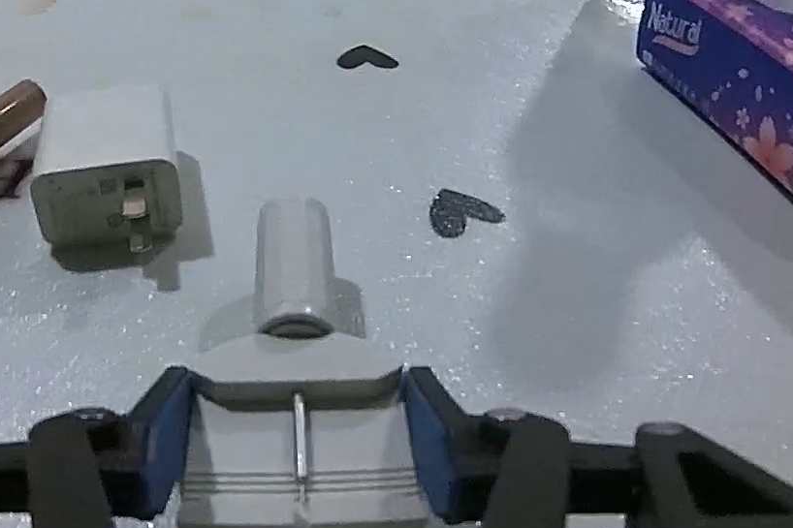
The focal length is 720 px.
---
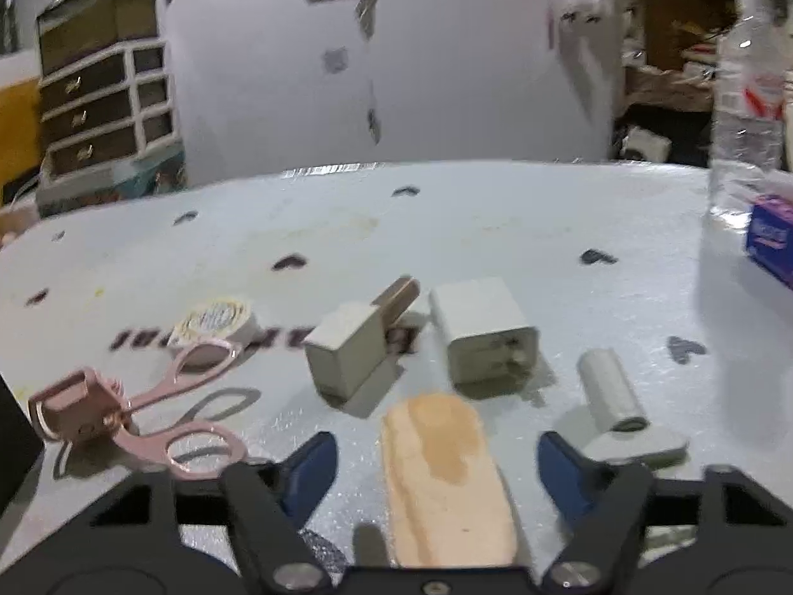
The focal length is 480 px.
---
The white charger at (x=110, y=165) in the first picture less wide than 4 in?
yes
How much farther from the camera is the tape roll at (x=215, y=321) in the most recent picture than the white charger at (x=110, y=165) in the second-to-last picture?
2.2 in
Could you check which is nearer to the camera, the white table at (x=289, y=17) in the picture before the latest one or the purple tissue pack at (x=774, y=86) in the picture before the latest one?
the purple tissue pack
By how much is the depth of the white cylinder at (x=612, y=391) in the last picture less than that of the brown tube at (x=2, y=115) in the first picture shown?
2.3 in
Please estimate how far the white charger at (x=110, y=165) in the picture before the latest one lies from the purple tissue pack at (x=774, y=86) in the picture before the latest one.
9.3 in
